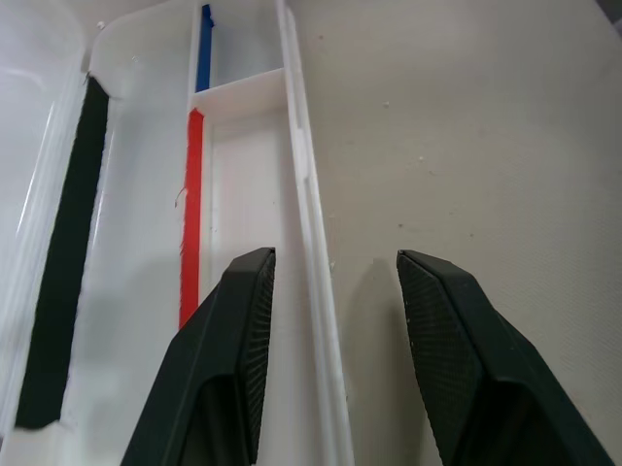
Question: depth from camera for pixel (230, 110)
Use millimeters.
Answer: 141

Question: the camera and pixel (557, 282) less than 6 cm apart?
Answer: No.

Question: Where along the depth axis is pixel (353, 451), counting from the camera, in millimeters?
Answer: 86

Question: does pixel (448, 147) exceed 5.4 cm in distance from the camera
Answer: Yes.

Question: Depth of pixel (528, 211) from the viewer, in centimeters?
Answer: 11.2

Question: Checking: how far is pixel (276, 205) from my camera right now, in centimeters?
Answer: 12.5

